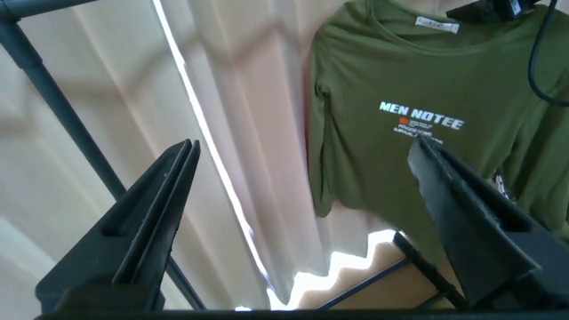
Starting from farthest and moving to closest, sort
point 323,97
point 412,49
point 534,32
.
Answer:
point 323,97 > point 412,49 > point 534,32

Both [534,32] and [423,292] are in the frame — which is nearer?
[534,32]

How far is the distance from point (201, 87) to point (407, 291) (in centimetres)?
99.8

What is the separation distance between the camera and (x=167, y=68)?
493 millimetres

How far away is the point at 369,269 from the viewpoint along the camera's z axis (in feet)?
3.65

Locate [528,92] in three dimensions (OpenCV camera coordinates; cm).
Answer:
(34.3, -9.6, 38.6)

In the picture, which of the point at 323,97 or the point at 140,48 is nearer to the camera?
the point at 140,48

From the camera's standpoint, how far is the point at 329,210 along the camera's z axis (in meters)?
0.88

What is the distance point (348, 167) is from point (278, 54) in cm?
32.8

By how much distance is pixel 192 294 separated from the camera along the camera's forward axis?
1.919 ft

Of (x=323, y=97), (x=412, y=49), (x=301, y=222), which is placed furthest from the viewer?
(x=301, y=222)

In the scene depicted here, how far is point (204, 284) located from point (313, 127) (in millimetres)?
607

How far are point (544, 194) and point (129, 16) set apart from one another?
0.70 metres

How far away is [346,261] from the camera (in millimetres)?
1143

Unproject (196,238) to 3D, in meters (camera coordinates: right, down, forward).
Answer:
(-0.229, 0.217, 0.816)

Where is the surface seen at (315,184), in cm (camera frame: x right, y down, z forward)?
(9.9, 6.0, 77.4)

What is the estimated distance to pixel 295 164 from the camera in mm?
725

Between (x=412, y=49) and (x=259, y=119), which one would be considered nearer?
(x=412, y=49)

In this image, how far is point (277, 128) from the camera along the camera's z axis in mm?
662

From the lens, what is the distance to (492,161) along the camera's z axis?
46.9cm

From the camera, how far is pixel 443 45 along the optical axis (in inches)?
16.78

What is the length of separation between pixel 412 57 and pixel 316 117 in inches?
9.29

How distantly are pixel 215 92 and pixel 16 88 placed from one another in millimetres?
290
